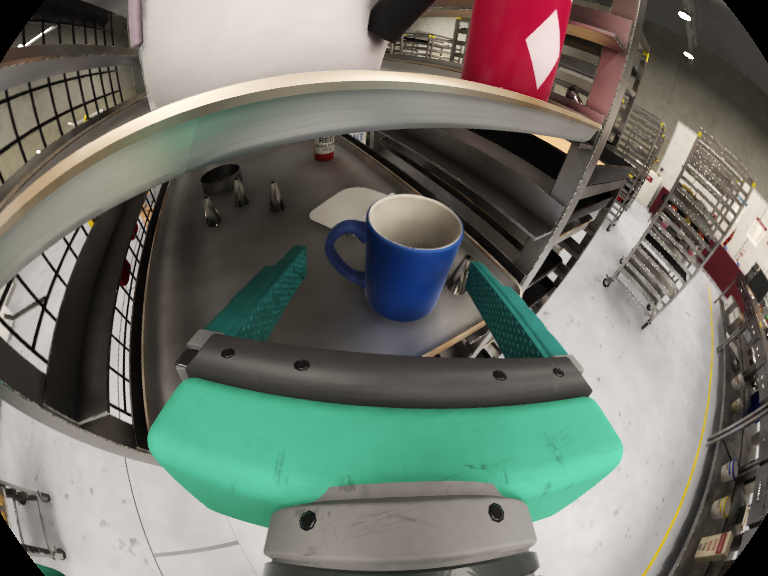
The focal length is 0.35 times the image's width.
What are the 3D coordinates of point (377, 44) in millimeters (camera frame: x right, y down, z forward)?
(-3, -123, 96)

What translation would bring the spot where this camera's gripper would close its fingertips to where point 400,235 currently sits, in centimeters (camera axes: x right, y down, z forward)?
(1.3, -3.6, 5.8)

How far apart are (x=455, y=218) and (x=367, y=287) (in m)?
0.10

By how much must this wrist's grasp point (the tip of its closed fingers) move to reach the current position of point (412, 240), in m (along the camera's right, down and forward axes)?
(0.026, -0.032, 0.062)

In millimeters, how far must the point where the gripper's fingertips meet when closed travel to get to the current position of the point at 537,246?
172

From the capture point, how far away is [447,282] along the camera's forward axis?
291 mm

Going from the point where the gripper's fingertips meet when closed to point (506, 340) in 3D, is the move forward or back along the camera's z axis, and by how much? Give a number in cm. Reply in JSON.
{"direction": "back", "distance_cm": 7.2}

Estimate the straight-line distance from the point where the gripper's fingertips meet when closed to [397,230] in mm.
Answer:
66

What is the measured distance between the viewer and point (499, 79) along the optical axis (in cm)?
11.8

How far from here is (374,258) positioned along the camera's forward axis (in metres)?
0.21

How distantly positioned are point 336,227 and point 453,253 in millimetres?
97

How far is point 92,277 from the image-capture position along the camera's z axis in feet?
0.44

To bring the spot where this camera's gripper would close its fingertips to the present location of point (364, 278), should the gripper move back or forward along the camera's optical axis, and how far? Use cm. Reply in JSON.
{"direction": "forward", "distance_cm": 5.2}

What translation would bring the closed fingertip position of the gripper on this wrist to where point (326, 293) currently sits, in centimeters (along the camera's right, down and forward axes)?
(-6.3, 2.2, 6.7)

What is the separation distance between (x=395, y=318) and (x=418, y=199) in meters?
0.11

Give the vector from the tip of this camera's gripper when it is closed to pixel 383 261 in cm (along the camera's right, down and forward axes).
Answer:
(-0.4, -0.4, -0.5)

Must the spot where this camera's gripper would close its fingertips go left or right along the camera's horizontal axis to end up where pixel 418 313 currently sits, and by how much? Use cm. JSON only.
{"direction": "right", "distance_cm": 2.8}

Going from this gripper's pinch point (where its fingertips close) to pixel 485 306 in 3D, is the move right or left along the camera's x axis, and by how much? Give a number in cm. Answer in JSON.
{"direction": "right", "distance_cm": 6.4}

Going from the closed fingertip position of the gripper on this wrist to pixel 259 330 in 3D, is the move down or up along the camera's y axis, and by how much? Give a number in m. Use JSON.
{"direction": "down", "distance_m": 0.037}

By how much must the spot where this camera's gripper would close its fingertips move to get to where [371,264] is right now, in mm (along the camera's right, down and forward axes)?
(-14, -3, 11)
